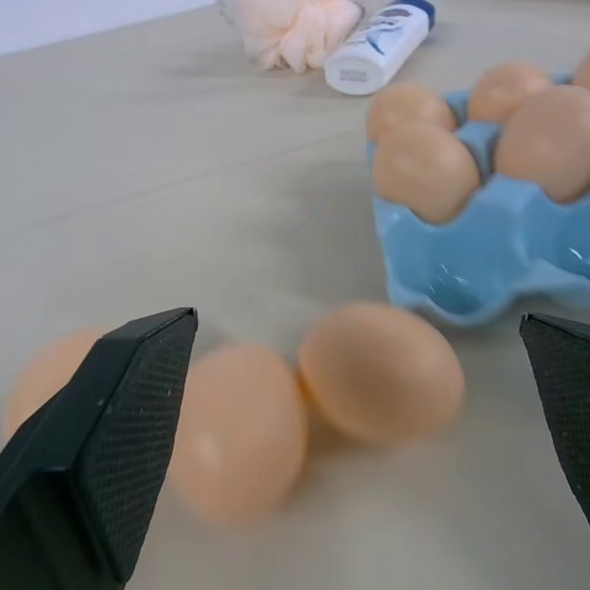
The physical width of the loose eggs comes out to four centimetres.
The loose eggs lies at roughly thirteen centimetres from the camera.
